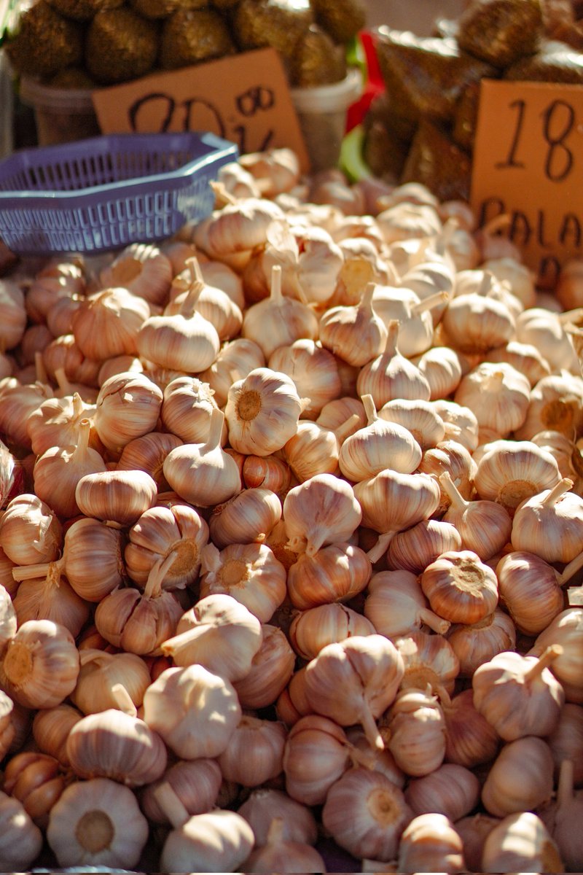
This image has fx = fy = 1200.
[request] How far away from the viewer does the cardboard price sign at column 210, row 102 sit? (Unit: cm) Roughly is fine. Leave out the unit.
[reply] 106
